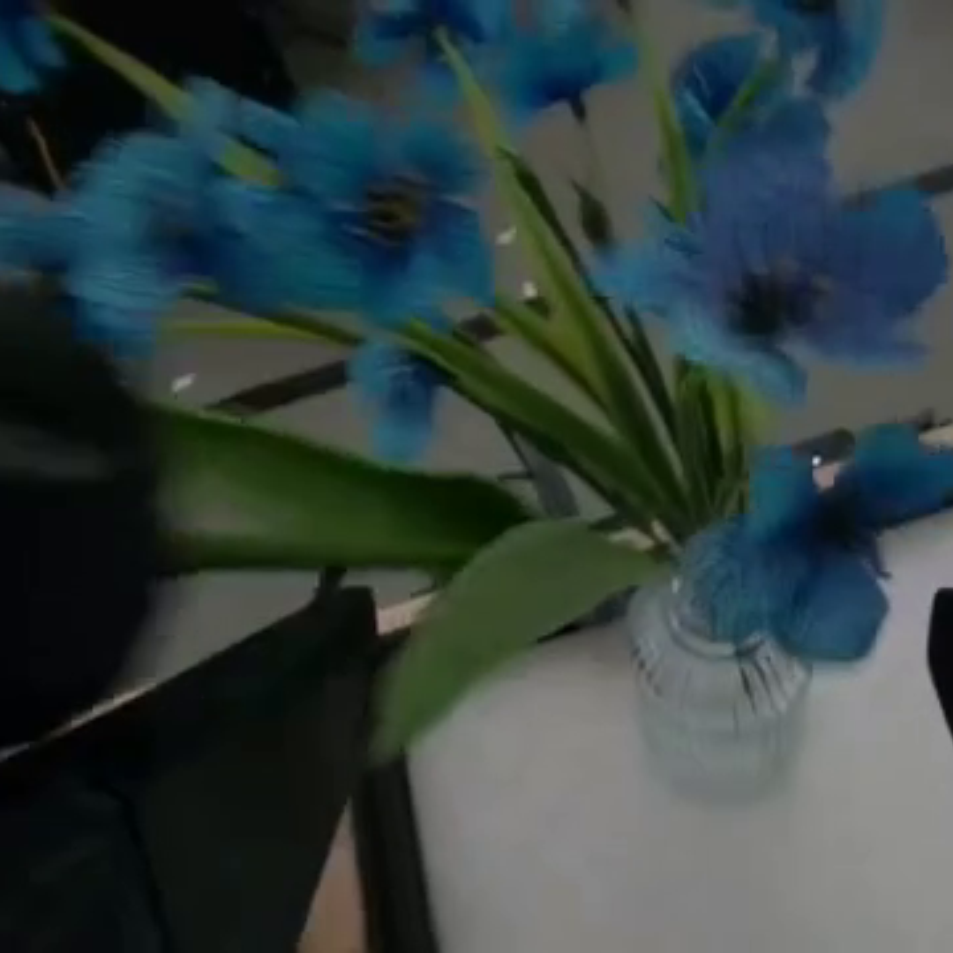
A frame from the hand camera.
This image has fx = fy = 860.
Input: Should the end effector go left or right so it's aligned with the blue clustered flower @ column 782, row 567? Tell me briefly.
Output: I'd say right.
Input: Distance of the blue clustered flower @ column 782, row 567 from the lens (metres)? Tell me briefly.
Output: Looks like 0.11m.
